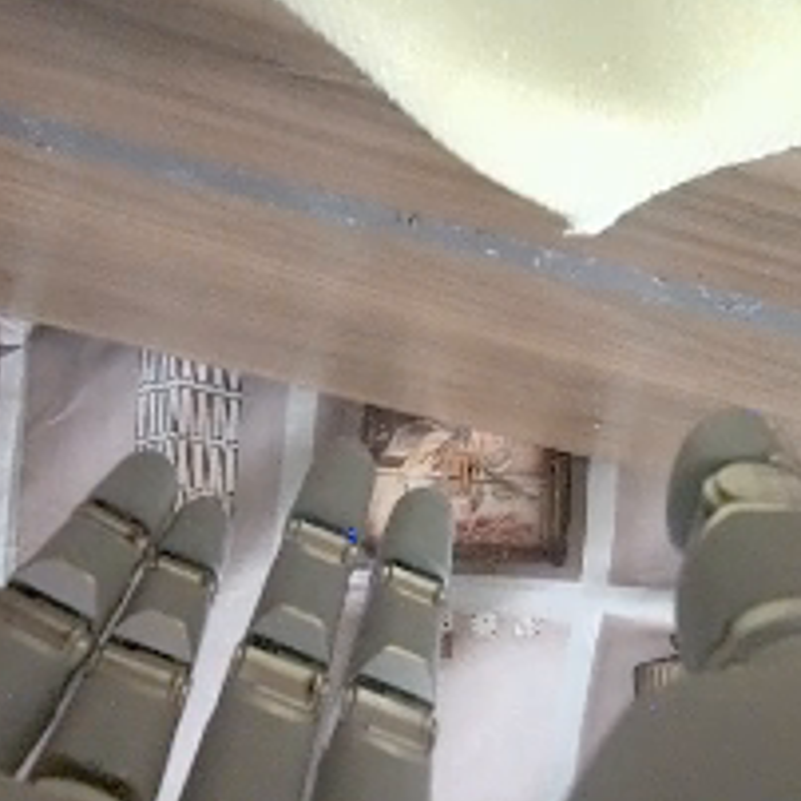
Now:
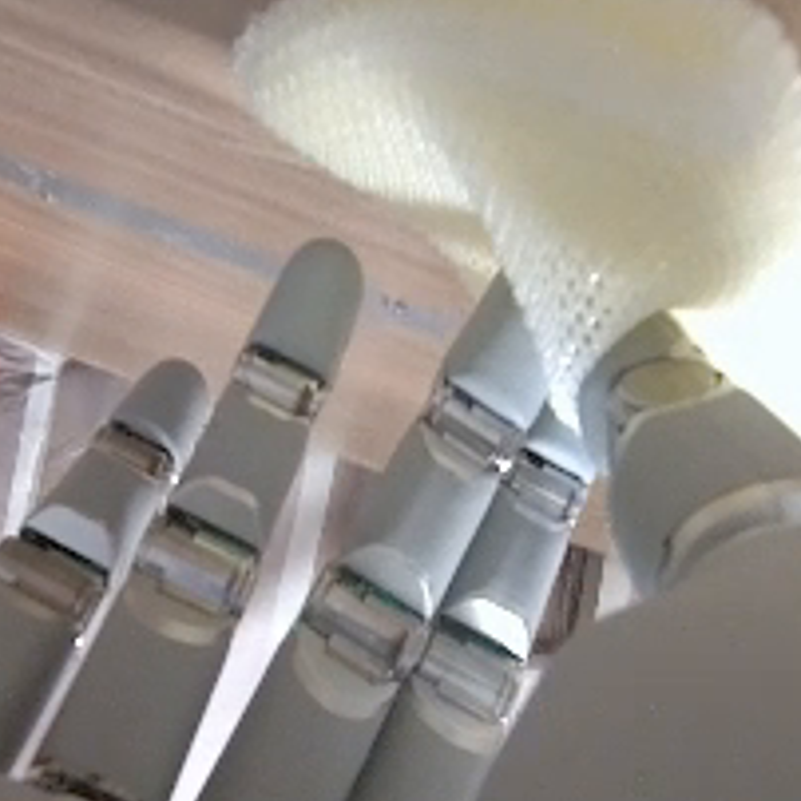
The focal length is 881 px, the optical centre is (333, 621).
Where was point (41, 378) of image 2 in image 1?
[10, 348]
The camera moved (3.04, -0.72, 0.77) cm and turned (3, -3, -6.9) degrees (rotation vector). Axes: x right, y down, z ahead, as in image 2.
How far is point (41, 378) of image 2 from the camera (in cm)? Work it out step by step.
Match in image 1: (10, 348)
Lens distortion: small, but non-square pixels can throw off triangulation
Depth: about 54.5 cm
